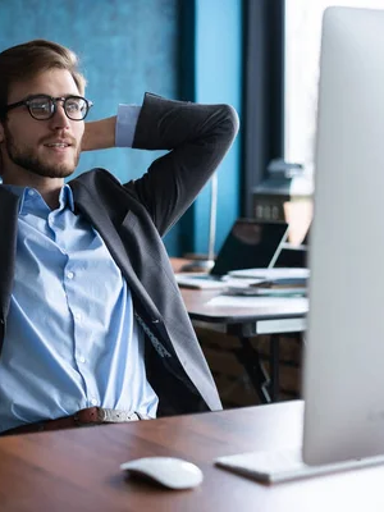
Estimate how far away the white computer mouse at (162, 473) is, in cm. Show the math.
Edge pixels: (127, 462), (199, 485)
Physical size ~ 8.0 cm
Size in the image = sqrt((199 - 127)**2 + (485 - 462)**2) = 76 px
Focal length ~ 1000 px
Depth = focal length * physical size / size in the image = 1000 * 8.0 / 76 = 105.3 cm
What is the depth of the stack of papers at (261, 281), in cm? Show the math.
Edge pixels: (225, 278), (308, 278)
Physical size ~ 25.7 cm
Size in the image = 308 - 225 = 83 px
Depth = focal length * physical size / size in the image = 1000 * 25.7 / 83 = 309.6 cm
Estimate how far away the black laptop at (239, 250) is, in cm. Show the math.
Edge pixels: (178, 285), (287, 224)
Physical size ~ 42.3 cm
Size in the image = sqrt((287 - 178)**2 + (285 - 224)**2) = 125 px
Depth = focal length * physical size / size in the image = 1000 * 42.3 / 125 = 338.4 cm
